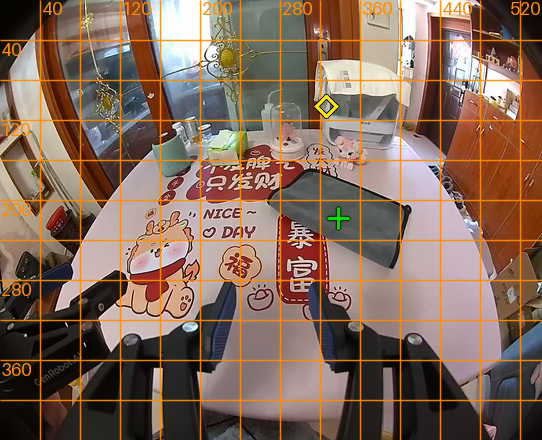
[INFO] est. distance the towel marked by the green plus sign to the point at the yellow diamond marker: 0.385 meters
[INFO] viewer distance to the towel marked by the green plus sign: 0.418 meters
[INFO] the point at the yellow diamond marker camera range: 0.542 meters
